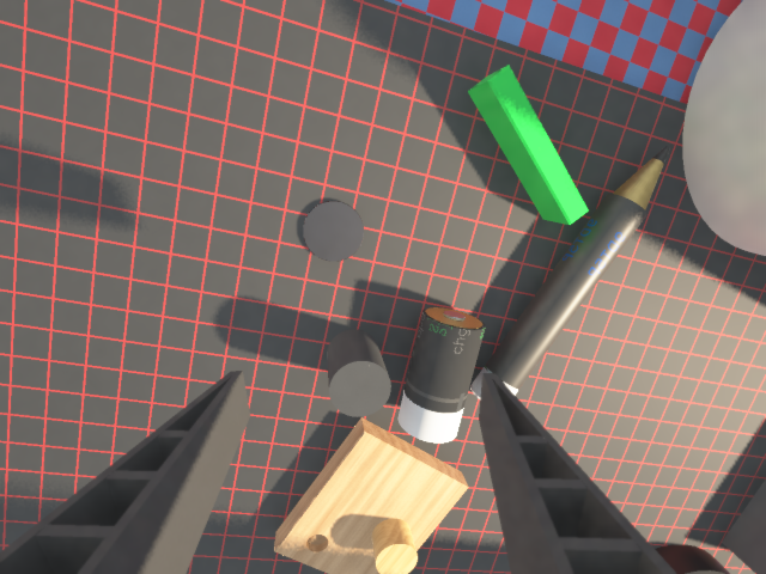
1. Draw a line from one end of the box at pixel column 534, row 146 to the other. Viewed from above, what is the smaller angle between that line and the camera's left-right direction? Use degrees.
54°.
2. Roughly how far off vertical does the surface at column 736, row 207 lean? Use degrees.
4°.
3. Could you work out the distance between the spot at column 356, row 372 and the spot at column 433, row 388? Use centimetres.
3.4 centimetres.
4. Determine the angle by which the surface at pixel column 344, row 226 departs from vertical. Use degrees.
90°.
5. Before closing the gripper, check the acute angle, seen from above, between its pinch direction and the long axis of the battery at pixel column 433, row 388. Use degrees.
78°.
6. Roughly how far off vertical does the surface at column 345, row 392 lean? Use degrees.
90°.
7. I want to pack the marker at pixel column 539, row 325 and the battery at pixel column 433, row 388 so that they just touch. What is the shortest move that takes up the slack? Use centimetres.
0.5 centimetres.
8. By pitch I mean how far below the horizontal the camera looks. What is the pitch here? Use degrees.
72°.
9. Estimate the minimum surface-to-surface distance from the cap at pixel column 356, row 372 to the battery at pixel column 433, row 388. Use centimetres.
1.2 centimetres.
